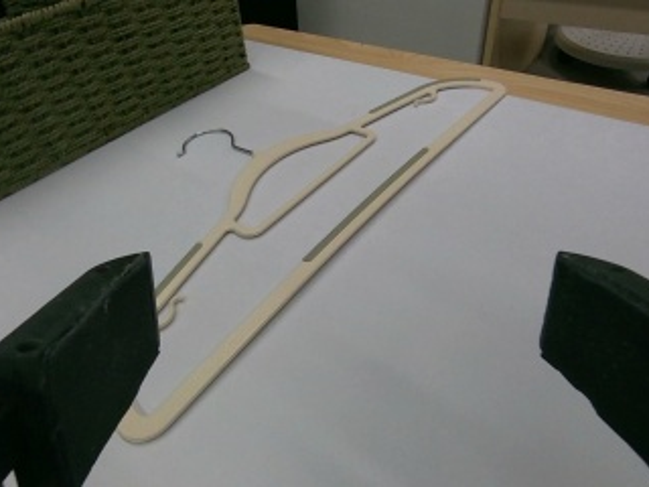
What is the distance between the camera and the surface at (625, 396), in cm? The depth is 7.8 centimeters.
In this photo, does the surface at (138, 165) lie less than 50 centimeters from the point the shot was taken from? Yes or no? yes
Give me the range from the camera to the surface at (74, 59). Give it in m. Roughly 0.366 meters from the viewpoint.
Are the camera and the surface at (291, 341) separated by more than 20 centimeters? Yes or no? yes
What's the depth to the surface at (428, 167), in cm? Maybe 34.2 centimeters.
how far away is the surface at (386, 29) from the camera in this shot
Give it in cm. Looks like 154.8 centimeters.
